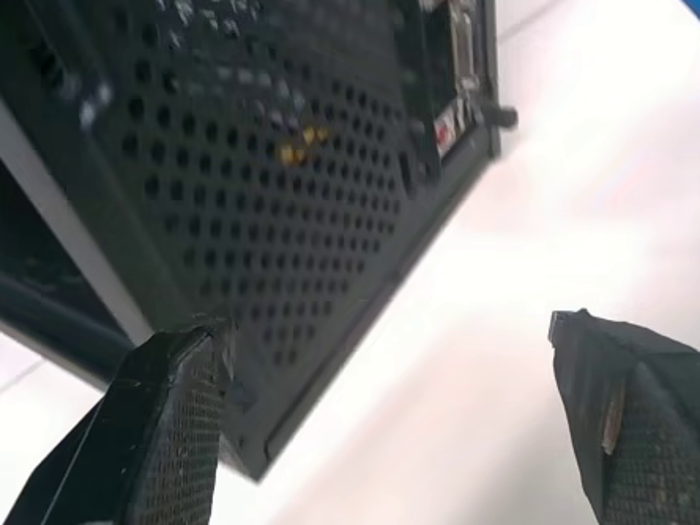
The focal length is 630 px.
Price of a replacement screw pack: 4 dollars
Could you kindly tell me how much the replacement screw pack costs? 4 dollars
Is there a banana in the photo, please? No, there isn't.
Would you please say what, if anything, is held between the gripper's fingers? Nothing is held between the gripper's fingers.
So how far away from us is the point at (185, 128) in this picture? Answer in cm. around 13 cm
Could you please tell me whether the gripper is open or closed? It is open.
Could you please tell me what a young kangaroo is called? A young kangaroo is called a joey.
